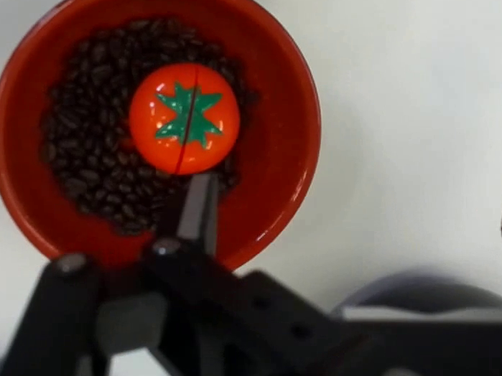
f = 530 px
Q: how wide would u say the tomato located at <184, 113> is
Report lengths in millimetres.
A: That'd be about 54 mm.
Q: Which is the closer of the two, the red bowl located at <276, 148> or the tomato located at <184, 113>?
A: Closer: the tomato
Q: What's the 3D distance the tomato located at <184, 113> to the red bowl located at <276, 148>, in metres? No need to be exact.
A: It comes to 0.07 m.
